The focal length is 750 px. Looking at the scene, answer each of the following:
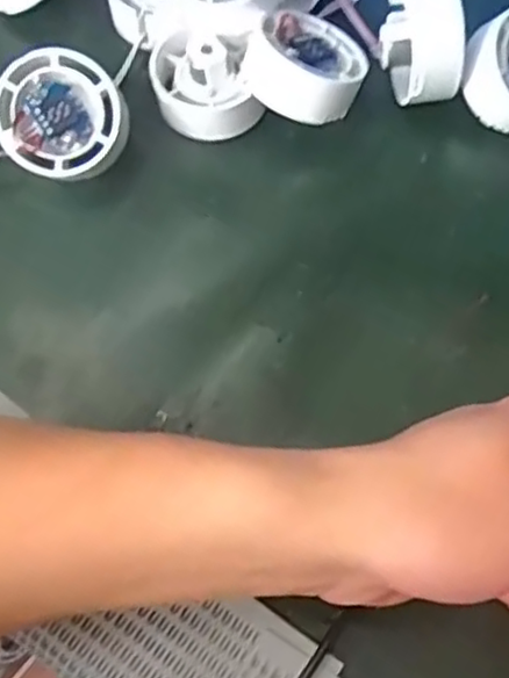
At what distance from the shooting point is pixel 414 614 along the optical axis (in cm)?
28.1

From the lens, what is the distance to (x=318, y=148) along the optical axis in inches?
14.11

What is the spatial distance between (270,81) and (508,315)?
0.150 m

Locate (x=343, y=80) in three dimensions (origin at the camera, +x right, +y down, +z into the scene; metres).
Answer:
(0.041, -0.118, 0.337)

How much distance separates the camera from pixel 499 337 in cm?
32.2

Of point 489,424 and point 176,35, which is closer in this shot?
point 489,424

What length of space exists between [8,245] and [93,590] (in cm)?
17.5

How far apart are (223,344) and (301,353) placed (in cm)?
3.4

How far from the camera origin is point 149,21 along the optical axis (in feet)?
1.208

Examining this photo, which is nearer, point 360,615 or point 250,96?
point 360,615

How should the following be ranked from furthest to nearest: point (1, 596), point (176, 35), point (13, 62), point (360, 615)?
point (176, 35) > point (13, 62) > point (360, 615) > point (1, 596)

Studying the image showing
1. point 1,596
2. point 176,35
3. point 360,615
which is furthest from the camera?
point 176,35

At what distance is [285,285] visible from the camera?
1.099 feet

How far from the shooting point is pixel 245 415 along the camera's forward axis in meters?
0.311

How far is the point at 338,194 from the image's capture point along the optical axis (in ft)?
1.158

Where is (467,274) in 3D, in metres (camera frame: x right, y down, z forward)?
(0.096, -0.029, 0.332)

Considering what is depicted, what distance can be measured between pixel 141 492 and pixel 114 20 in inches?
10.13

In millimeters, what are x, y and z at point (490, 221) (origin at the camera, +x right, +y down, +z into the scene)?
(110, -55, 342)

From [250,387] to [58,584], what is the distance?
111 mm

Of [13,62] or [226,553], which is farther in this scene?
[13,62]

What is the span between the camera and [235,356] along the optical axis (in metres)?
0.321

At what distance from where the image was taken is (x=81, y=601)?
248 mm
